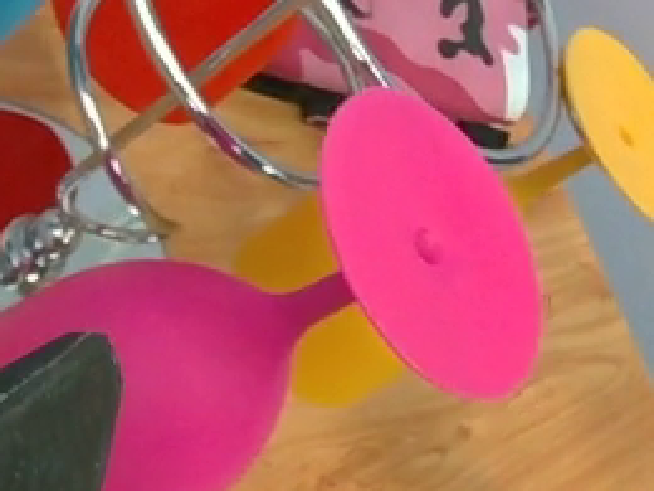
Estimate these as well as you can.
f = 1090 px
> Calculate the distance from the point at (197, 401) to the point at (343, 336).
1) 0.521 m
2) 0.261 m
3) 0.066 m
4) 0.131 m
4)
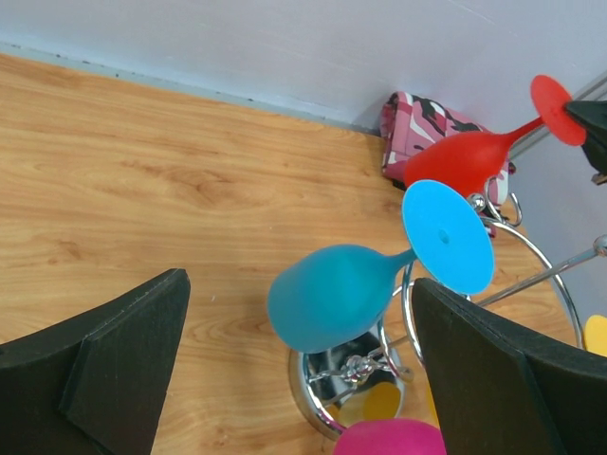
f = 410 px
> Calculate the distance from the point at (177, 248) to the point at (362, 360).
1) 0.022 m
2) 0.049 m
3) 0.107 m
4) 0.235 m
4)
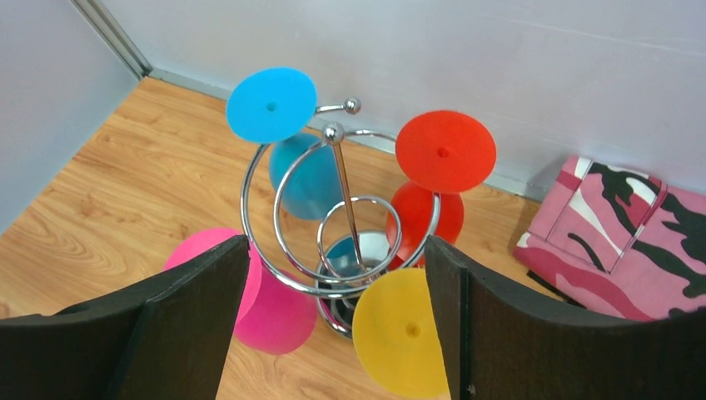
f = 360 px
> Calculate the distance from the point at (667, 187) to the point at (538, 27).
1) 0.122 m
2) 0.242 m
2)
